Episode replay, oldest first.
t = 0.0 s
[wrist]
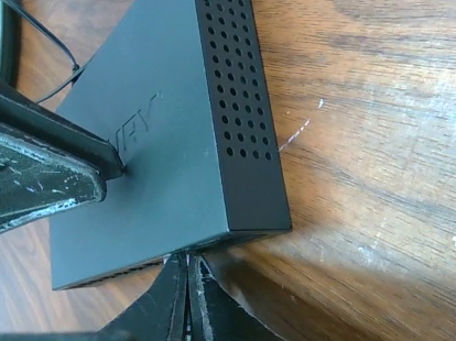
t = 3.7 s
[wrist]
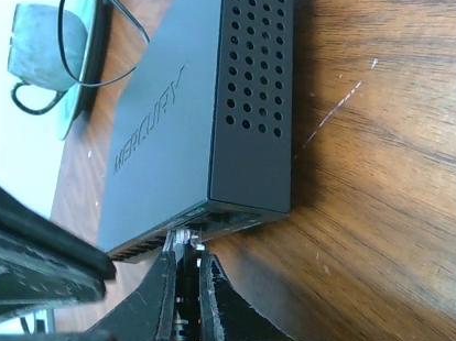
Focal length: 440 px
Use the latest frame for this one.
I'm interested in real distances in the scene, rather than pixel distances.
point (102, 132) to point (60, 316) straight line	23 cm
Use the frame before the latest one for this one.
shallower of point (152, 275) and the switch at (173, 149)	The switch at (173, 149)
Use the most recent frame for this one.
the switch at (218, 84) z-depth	12 cm
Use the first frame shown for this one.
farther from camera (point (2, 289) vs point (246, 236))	Point (2, 289)
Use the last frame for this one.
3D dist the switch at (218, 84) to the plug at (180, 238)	5 cm
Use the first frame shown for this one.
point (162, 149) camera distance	14 cm
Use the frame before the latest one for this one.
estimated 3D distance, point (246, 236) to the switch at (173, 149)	4 cm
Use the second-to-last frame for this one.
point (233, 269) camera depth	15 cm
